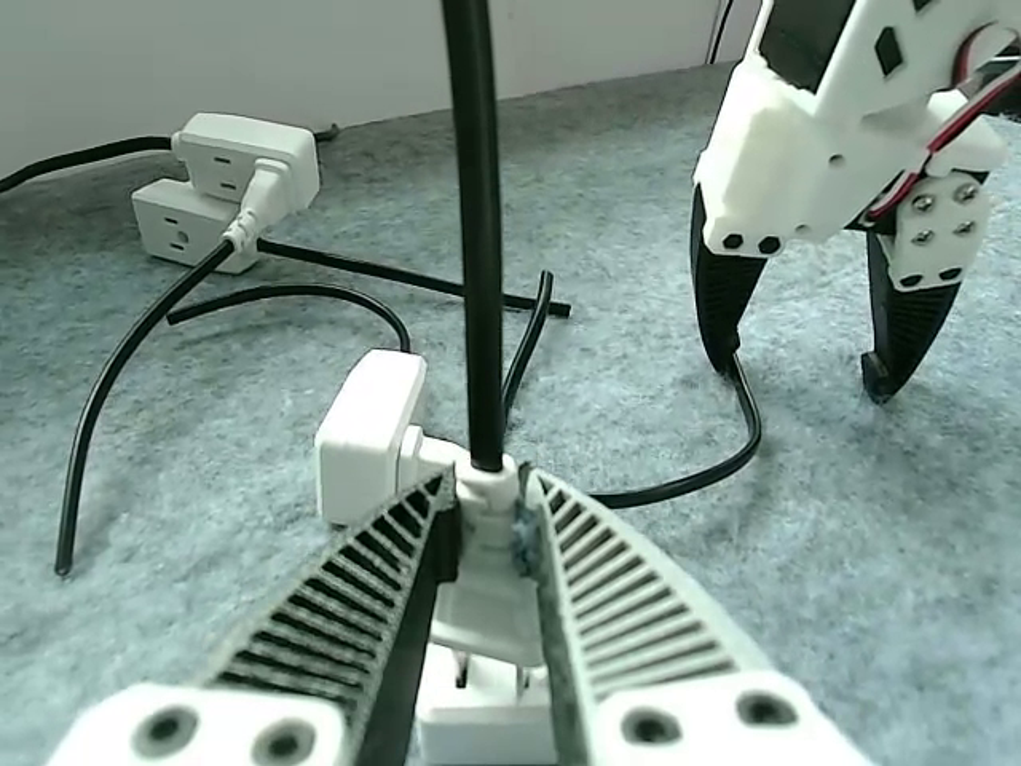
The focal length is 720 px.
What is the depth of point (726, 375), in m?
0.253
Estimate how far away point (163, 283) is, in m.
0.295
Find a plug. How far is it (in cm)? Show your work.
Pixel: (220, 147)
Edges: (172, 150), (318, 169)
Size in the image = sqrt((318 - 172)^2 + (169 - 150)^2) = 147 px
True size ≈ 5.7 cm
Distance = focal length * true size / size in the image = 720 * 5.7 / 147 = 27.9 cm
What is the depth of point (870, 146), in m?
0.175
